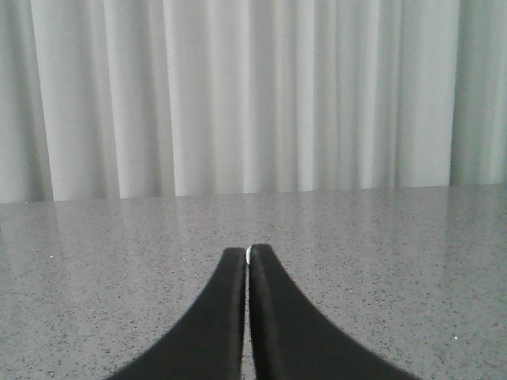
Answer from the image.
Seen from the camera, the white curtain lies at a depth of 82 cm.
